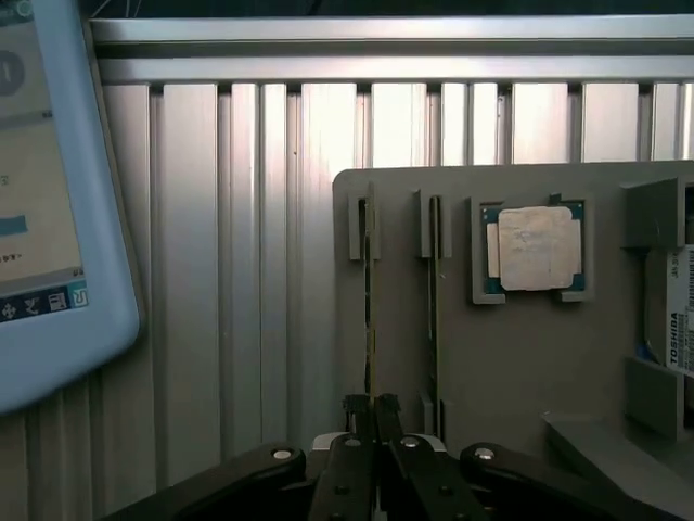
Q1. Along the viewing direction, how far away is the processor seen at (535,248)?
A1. 0.222 m.

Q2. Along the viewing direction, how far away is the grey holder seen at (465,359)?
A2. 0.238 m.

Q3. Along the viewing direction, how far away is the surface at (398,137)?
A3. 0.243 m.

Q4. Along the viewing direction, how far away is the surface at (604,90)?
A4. 0.239 m.

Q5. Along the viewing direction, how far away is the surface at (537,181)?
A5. 0.235 m.

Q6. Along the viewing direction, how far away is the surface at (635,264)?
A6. 0.234 m.

